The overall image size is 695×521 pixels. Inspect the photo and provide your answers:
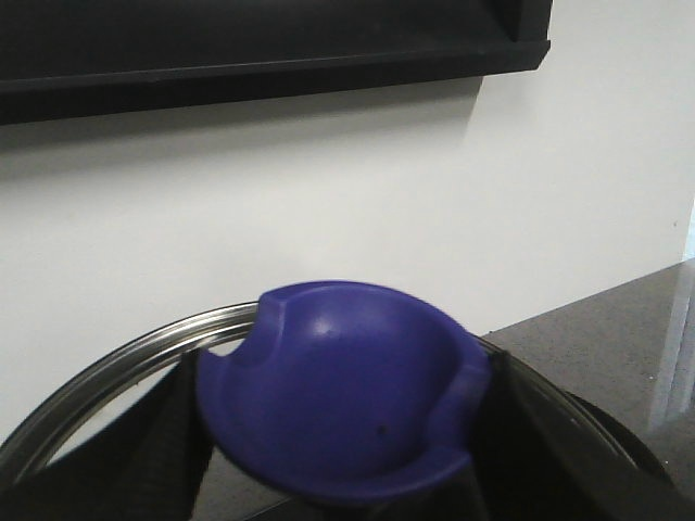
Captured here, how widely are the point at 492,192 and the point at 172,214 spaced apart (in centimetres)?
32.1

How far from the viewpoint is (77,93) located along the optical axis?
290 millimetres

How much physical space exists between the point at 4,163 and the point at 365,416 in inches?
13.00

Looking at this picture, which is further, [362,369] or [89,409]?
[89,409]

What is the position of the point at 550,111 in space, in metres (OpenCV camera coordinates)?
(0.208, -0.132, 0.556)

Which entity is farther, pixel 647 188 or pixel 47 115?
pixel 647 188

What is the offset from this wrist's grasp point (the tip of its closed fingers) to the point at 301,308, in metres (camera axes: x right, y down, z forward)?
(-0.010, -0.017, 0.006)

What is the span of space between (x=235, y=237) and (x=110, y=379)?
292 mm

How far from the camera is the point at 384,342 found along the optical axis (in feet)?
0.40

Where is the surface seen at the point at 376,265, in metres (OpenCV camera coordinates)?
(0.027, 0.025, 0.513)

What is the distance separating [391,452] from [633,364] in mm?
560

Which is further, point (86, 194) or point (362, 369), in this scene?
point (86, 194)

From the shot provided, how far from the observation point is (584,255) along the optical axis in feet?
2.19

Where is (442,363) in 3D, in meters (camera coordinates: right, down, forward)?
(0.020, 0.026, 0.114)

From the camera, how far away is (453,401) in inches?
4.13

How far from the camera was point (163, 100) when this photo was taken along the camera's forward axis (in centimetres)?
31.5

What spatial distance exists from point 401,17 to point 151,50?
0.593 feet

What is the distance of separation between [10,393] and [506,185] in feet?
1.55

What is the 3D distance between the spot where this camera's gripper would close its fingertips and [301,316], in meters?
0.02

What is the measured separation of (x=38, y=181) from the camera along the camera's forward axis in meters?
0.35

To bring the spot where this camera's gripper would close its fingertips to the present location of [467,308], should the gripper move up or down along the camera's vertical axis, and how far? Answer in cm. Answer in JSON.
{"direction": "down", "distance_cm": 4.5}

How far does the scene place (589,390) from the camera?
0.54 m

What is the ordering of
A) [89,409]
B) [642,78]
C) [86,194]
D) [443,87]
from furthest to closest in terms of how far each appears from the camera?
[642,78] → [443,87] → [86,194] → [89,409]

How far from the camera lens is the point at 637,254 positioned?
2.367 ft

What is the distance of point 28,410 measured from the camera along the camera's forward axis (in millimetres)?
399

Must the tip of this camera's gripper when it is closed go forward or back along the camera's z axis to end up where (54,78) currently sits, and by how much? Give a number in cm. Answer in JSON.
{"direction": "forward", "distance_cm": 16.8}

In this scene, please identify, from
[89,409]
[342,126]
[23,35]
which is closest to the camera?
[89,409]
